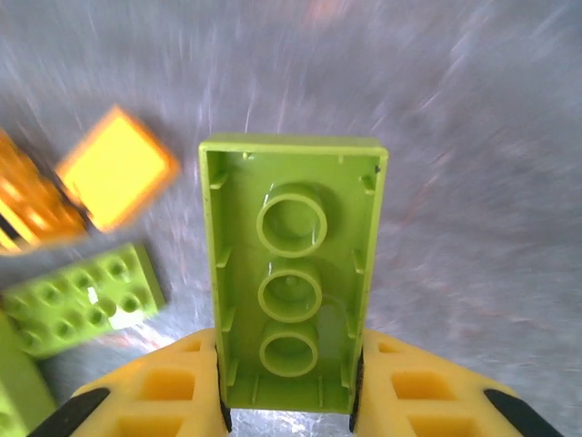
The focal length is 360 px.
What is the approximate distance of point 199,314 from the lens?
0.162m

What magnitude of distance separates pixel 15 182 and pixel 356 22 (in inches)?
6.20

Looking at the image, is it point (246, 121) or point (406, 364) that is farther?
point (246, 121)

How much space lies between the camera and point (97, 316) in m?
0.155

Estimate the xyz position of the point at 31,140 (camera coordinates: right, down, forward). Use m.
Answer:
(-0.123, -0.035, 0.164)

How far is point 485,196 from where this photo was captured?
154 millimetres

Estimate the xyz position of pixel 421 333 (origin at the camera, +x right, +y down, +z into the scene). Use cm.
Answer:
(5.6, 5.2, 15.6)

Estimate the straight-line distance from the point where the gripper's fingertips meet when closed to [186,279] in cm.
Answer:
8.4

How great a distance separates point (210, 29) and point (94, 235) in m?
0.108

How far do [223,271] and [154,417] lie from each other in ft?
0.087

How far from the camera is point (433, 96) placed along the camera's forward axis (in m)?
0.154

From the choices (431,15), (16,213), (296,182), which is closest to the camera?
(296,182)

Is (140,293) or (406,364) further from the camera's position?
(140,293)

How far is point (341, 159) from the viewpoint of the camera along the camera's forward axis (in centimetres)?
6.2

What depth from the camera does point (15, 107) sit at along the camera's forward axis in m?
0.165

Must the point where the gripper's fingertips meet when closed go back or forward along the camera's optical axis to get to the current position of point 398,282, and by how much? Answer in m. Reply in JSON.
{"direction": "forward", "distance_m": 0.063}

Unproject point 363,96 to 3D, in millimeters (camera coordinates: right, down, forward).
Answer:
(30, -52, 156)

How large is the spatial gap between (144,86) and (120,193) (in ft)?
0.171

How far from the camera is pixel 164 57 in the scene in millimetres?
160

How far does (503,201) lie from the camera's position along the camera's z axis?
154 mm

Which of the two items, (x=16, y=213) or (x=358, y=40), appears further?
(x=358, y=40)

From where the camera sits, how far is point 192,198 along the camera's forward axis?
161 millimetres

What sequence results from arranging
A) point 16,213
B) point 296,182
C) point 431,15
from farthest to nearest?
point 431,15 → point 16,213 → point 296,182

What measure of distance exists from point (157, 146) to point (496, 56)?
0.151m

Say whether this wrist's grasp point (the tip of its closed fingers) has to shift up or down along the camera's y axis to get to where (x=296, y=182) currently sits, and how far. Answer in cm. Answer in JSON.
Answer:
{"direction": "up", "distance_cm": 4.1}

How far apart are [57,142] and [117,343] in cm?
9.8

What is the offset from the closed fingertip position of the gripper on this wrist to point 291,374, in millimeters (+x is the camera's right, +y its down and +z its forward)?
(-1, -1, -17)
